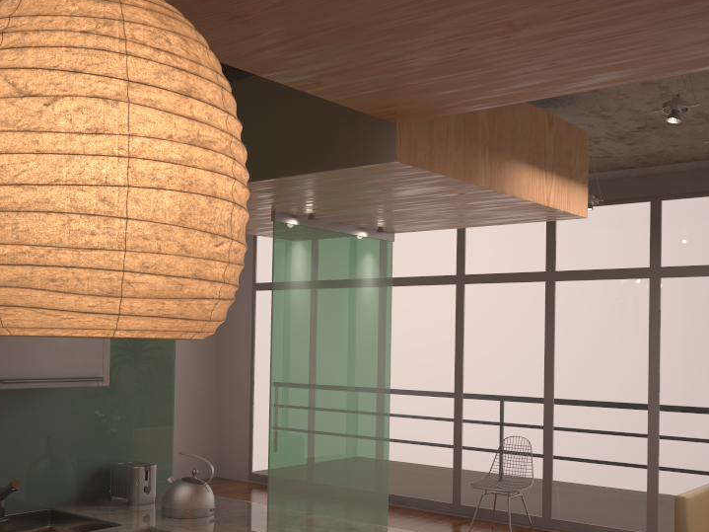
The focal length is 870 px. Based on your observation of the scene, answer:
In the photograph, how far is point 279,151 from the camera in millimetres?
4621

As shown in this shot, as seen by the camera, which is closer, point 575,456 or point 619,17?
point 619,17

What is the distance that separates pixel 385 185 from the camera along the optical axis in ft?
15.6

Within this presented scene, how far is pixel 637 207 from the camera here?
791 centimetres

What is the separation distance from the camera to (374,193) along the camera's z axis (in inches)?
198

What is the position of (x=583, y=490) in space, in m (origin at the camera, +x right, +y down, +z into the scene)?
(2.14, 2.09, 7.98)

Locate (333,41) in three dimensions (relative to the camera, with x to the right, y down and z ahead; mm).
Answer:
(-70, -766, 3051)

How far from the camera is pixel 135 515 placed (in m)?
4.19

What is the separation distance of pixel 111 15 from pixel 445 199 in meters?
4.24

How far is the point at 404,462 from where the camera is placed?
30.5ft

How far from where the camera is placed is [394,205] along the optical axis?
5.45 metres

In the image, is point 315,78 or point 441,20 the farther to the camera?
point 315,78

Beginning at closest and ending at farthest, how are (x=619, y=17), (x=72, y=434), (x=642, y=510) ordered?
(x=619, y=17), (x=72, y=434), (x=642, y=510)

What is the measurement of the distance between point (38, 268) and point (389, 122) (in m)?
3.33

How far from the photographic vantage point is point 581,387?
809cm

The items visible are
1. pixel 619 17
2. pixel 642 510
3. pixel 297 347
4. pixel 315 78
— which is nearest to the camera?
pixel 619 17

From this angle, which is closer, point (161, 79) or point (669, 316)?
point (161, 79)

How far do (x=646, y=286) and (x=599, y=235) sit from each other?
2.19 feet

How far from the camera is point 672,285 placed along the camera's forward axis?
7.65 m

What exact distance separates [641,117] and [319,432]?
10.5 ft

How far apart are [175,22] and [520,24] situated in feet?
6.44

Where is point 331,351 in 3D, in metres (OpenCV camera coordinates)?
(-0.16, 0.61, 6.16)

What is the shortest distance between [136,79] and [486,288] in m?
8.00
